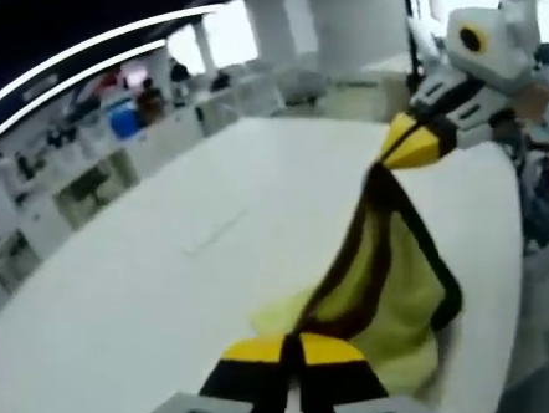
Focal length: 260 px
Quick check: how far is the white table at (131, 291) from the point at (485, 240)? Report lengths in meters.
Approximately 0.69m
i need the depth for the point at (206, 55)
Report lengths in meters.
Approximately 5.83m
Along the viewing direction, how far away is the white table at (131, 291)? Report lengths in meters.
Approximately 0.47m
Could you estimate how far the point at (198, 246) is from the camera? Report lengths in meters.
Approximately 0.54m
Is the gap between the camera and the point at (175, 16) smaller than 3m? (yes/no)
No
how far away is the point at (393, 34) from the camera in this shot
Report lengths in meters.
Approximately 3.57m
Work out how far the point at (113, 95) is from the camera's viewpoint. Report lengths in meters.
Approximately 5.65m
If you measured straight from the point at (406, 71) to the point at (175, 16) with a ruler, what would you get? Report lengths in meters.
Approximately 5.14m
